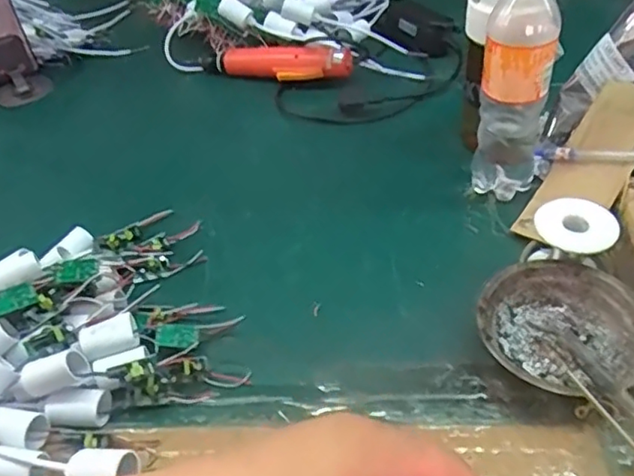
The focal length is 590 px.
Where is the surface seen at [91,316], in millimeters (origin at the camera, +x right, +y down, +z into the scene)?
(-195, 68, 514)

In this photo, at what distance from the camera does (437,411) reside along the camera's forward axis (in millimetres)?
459

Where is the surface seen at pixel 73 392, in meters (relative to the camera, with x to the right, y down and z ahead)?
(-0.196, 0.124, 0.478)

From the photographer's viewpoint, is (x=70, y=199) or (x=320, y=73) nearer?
(x=320, y=73)

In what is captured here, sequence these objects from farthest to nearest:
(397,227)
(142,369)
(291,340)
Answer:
(397,227) → (291,340) → (142,369)

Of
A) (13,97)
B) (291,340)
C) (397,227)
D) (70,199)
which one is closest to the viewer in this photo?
(291,340)

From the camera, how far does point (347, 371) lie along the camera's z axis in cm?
50.1

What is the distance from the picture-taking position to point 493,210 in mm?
610

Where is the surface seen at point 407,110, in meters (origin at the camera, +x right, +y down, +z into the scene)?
(0.114, -0.160, 0.749)

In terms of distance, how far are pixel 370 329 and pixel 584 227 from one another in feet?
0.66

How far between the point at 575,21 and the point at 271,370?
774 millimetres

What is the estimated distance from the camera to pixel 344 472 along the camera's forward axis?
240mm

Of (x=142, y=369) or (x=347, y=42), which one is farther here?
(x=347, y=42)

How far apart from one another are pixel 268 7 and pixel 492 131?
0.39 m

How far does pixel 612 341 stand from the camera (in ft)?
1.56

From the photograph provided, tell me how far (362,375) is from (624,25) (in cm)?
42.9

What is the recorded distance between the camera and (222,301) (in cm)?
55.6

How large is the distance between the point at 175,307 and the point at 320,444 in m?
0.32

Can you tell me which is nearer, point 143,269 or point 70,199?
point 143,269

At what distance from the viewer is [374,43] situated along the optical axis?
0.85 m

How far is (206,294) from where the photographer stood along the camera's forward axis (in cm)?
56.6

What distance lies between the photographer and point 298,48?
789mm

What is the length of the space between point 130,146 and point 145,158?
0.161 ft
